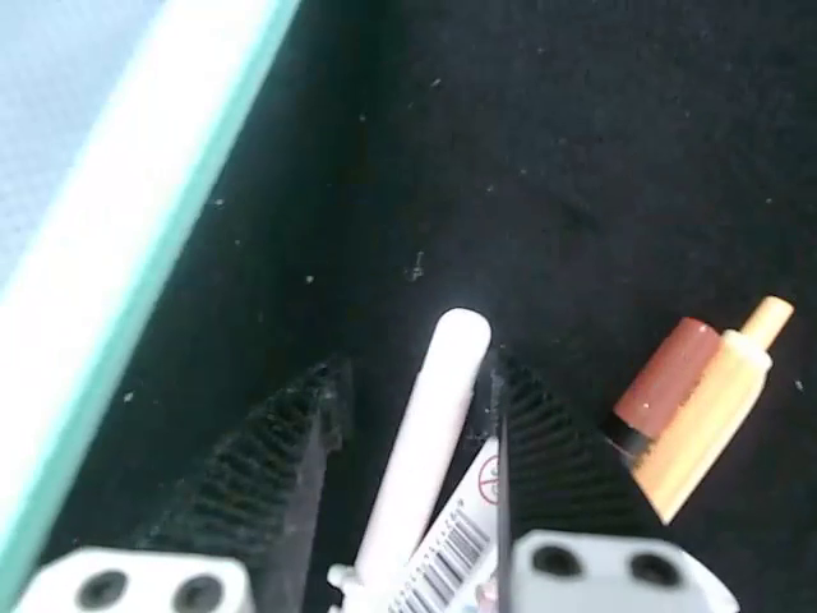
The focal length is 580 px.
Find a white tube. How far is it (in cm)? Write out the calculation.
Position in the image: (443, 386)
Opposite edges: (393, 447), (446, 470)
Apparent size = √((446 - 393)² + (470 - 447)²) = 58 px
Real size ≈ 1.3 cm
Depth = focal length × real size / apparent size = 580 × 1.3 / 58 = 13.0 cm
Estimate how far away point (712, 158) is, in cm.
12.1
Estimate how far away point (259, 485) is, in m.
0.092
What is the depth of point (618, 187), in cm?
12.2
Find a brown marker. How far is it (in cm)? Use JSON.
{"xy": [668, 379], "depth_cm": 12.1}
